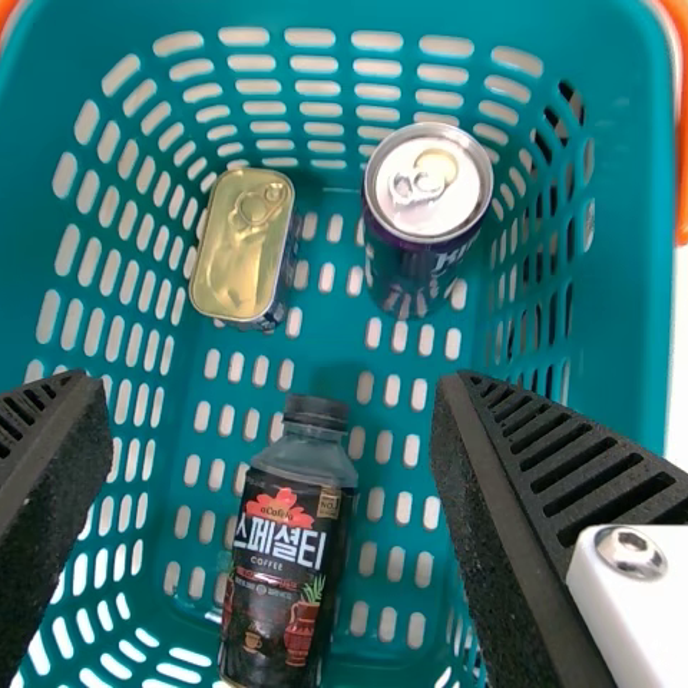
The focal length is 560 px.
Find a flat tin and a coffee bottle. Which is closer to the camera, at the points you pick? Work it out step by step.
Flat tin: at (241, 247), depth ≈ 36.0 cm
Coffee bottle: at (285, 552), depth ≈ 30.3 cm
Comparison: 30.3 < 36.0
Closer: coffee bottle
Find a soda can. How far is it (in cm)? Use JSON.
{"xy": [427, 194], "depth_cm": 24.2}
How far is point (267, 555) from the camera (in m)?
0.304
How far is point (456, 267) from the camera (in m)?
0.283
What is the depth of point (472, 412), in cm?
10.5
